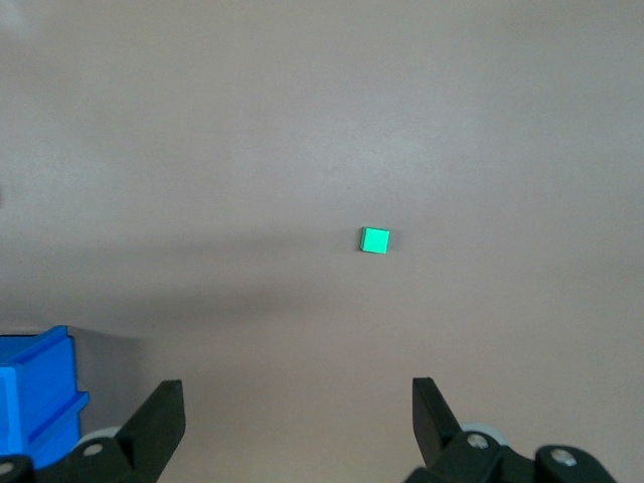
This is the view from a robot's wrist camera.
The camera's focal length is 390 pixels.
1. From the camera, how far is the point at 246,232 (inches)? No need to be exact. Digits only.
25
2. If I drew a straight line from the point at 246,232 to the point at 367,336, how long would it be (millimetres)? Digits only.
264
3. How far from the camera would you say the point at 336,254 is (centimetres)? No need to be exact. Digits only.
63
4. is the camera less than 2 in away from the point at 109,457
Nope.
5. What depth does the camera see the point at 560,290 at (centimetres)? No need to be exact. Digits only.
65
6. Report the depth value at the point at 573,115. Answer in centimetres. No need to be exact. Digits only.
61
